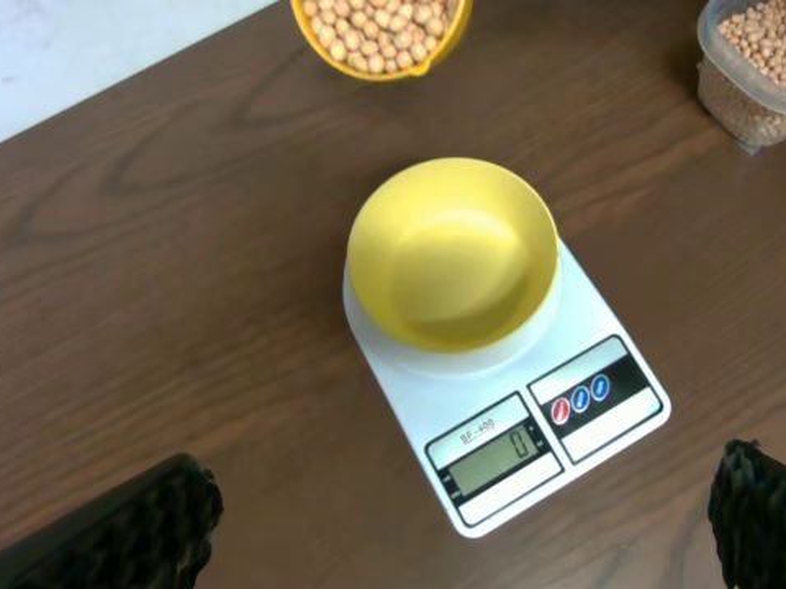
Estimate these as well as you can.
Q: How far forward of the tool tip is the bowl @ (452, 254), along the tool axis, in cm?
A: about 24.5cm
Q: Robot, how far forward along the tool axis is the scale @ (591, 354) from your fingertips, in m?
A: about 0.215m
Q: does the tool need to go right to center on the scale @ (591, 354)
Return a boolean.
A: true
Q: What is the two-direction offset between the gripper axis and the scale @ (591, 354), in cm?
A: right: 8.0cm, down: 10.9cm
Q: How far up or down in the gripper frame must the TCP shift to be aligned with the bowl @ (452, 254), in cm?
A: down: 5.4cm
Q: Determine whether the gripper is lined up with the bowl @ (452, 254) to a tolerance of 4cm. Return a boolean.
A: false
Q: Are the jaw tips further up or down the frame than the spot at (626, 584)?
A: up
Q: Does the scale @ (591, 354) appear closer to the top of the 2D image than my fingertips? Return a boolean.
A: true
